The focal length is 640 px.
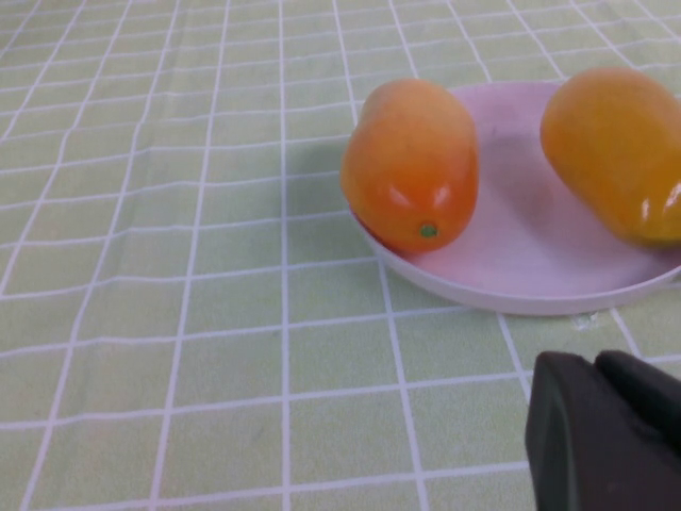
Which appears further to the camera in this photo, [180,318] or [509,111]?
[509,111]

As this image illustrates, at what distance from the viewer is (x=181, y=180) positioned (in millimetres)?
388

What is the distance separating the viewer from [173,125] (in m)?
0.44

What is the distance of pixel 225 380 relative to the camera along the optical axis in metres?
0.27

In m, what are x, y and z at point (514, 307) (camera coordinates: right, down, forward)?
(0.077, 0.018, 0.278)

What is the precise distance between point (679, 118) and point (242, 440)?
0.774 ft

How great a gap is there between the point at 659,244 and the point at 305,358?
0.525 feet

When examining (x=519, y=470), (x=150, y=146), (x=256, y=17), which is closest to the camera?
(x=519, y=470)

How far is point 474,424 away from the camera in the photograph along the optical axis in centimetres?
24.8

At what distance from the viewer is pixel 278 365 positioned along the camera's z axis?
0.910ft

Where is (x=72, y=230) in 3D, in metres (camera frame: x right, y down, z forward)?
(-0.147, -0.019, 0.361)

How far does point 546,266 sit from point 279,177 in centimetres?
16.3

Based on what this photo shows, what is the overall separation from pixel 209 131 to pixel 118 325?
17.3 cm

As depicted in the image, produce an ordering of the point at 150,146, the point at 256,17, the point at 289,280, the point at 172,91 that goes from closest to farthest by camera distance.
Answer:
the point at 289,280
the point at 150,146
the point at 172,91
the point at 256,17

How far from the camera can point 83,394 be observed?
0.28 m

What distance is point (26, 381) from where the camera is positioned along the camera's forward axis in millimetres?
283

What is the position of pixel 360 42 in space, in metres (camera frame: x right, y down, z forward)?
(0.019, -0.177, 0.513)

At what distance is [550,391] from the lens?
0.10 metres

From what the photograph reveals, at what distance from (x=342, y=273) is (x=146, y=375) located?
4.04 inches

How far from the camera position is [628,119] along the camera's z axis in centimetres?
29.2

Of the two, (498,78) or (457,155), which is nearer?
(457,155)

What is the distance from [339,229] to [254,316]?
0.237 ft

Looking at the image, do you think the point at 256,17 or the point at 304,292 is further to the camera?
the point at 256,17
